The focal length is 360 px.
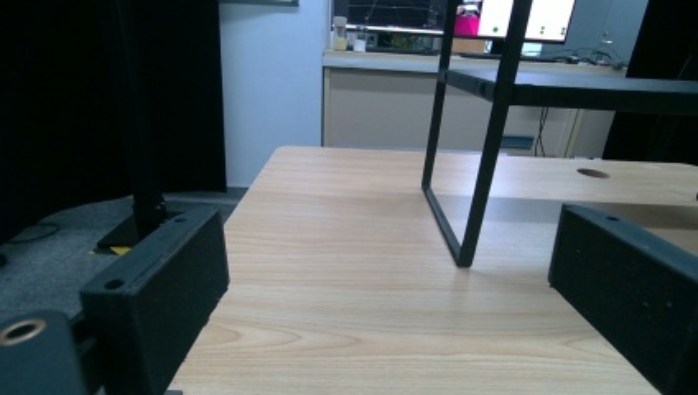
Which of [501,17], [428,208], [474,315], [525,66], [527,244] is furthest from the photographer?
[501,17]

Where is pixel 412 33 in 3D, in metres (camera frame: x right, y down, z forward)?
(0.344, -0.866, 1.884)

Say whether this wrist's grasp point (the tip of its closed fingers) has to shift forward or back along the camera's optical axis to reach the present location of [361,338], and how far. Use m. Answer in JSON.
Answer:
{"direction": "forward", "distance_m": 0.128}

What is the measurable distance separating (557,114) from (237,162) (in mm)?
1553

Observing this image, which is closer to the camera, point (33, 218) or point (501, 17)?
point (33, 218)

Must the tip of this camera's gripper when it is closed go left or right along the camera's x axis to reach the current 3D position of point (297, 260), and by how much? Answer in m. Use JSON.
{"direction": "left", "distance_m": 0.057}

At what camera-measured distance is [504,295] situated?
294 mm

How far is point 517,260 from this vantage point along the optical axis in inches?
13.61

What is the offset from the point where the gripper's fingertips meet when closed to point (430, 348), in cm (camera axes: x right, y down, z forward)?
(4.4, 9.4, 12.3)

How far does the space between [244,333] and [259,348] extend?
0.018 metres

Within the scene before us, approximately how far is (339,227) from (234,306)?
0.157 meters

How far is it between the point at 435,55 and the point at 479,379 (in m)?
1.690

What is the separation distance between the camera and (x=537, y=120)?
1.704 metres

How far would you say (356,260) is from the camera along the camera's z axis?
331 mm

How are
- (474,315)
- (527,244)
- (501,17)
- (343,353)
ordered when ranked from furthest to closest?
(501,17), (527,244), (474,315), (343,353)

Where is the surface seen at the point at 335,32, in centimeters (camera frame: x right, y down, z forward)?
(-5.6, -74.6, 160.7)

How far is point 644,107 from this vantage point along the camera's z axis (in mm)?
278

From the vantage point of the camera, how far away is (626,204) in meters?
0.501

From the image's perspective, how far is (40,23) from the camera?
1.175m

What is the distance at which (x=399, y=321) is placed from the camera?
257 mm

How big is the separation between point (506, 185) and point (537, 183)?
0.190 feet

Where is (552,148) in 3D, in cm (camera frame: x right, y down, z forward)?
(101.6, -23.8, 175.9)

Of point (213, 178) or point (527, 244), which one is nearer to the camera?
point (527, 244)

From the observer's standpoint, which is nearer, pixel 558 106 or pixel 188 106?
pixel 558 106

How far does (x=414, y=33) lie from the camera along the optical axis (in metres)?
1.881

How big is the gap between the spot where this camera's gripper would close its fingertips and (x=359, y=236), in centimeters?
26.5

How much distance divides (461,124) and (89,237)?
171.1cm
